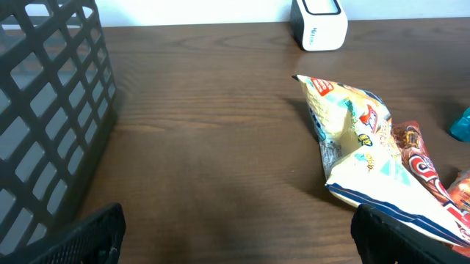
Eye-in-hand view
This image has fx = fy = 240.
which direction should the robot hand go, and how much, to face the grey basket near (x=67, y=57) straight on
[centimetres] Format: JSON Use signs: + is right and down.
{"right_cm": -13.4, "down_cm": -4.3}

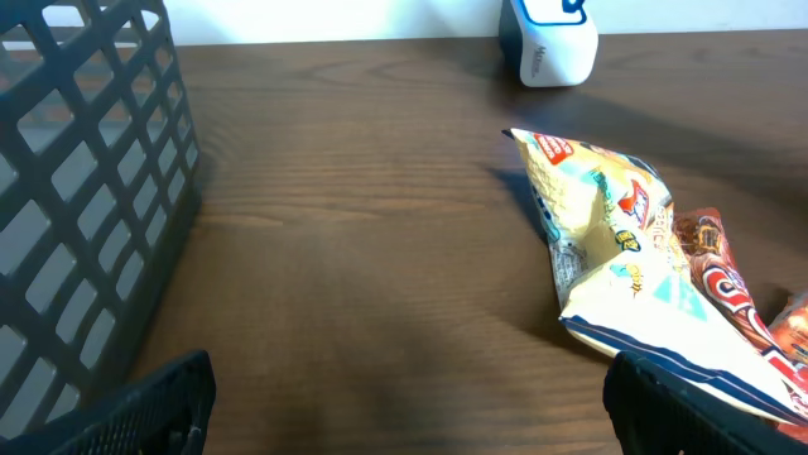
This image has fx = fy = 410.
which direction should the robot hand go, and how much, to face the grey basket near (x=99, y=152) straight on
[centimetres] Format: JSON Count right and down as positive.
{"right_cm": -13.4, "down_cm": -2.4}

